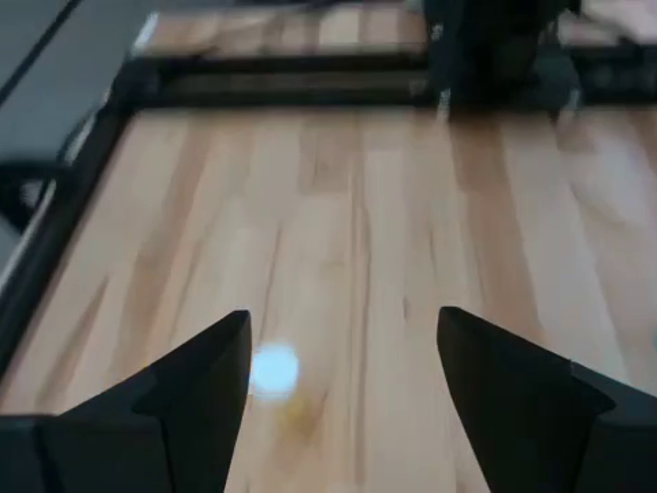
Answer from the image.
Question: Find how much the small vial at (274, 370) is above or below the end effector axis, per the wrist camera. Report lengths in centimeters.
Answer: 11.4 cm down

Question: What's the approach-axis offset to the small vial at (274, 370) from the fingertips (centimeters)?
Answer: ~14.5 cm

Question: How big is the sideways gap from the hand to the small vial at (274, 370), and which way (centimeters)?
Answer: 2.8 cm to the left

